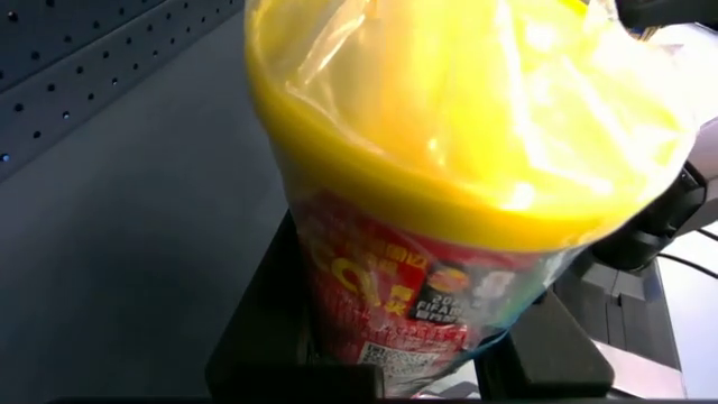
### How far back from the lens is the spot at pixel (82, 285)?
About 213mm.

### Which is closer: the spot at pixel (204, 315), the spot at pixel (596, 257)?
The spot at pixel (204, 315).

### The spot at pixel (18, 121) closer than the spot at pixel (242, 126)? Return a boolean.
True

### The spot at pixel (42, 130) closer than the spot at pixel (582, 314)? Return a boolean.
True

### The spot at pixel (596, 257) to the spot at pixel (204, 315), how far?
About 502mm.

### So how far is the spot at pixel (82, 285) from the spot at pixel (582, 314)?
About 503mm.

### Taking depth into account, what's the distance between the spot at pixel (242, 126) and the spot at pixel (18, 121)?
About 144mm.

